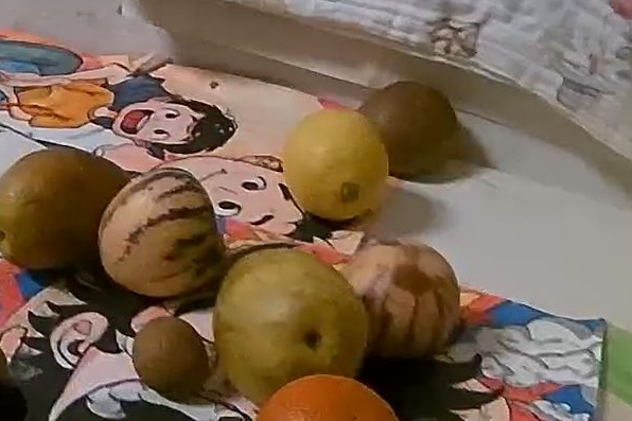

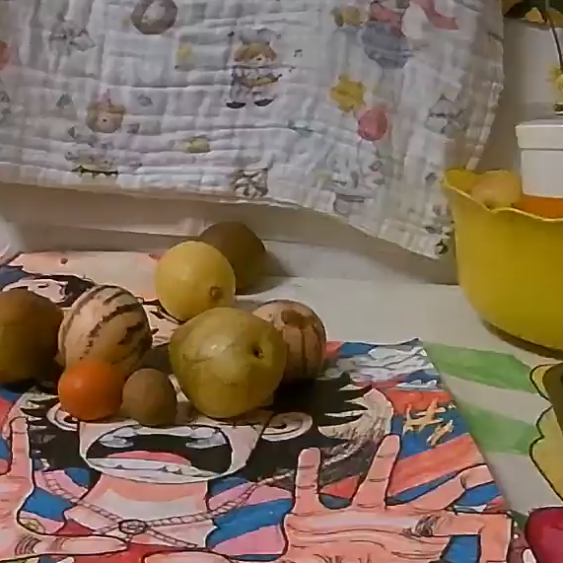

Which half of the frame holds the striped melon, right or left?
left
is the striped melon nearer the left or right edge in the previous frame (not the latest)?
left
